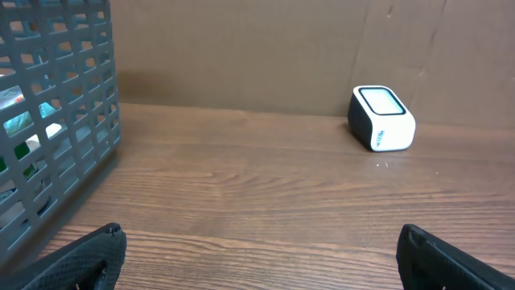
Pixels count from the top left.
measured depth of the scanner:
46.2 centimetres.
the scanner side relative to gripper (left/right):
Right.
